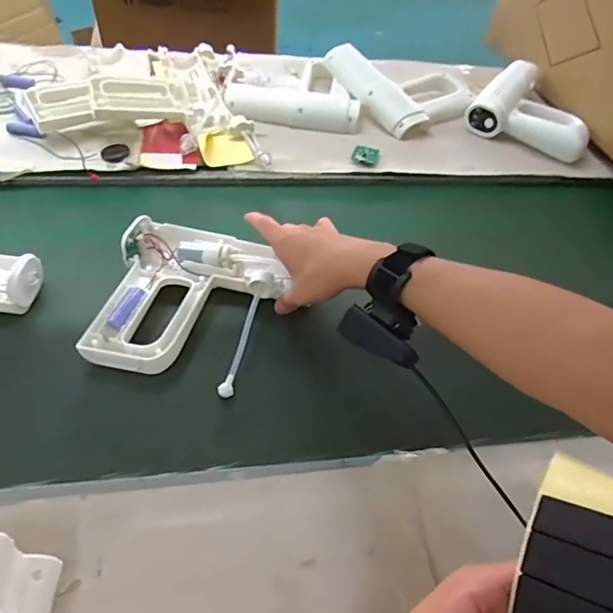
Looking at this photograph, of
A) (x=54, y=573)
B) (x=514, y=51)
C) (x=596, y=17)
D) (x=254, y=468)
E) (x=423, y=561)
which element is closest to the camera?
(x=54, y=573)

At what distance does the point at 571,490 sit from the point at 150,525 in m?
0.299

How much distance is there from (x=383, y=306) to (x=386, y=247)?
5.1 centimetres

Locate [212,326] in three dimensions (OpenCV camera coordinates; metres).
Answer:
(-0.097, 0.021, 0.526)

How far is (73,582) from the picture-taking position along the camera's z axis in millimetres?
367

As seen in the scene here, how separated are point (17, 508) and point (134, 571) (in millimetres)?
99

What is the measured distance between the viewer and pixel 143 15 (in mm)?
1339

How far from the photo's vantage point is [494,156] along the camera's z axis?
793mm

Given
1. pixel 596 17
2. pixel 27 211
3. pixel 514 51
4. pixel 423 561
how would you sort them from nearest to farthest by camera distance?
1. pixel 423 561
2. pixel 27 211
3. pixel 596 17
4. pixel 514 51

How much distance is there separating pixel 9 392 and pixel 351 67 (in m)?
0.675

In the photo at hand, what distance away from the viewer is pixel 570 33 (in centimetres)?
80.7

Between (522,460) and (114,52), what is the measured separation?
0.827 m

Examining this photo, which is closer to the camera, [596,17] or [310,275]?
[310,275]

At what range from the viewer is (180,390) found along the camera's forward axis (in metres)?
0.486

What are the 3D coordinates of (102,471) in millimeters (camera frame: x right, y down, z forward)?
(-173, 140, 434)

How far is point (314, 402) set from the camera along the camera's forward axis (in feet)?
1.610

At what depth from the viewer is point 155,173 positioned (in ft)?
2.241

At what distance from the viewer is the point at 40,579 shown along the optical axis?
0.348m

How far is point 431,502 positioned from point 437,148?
0.547 meters

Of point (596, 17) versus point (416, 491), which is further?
point (596, 17)

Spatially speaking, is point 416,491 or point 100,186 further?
point 100,186

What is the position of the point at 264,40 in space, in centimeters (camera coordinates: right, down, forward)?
(-11.4, -71.4, 136.8)

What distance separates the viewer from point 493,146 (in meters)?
0.800
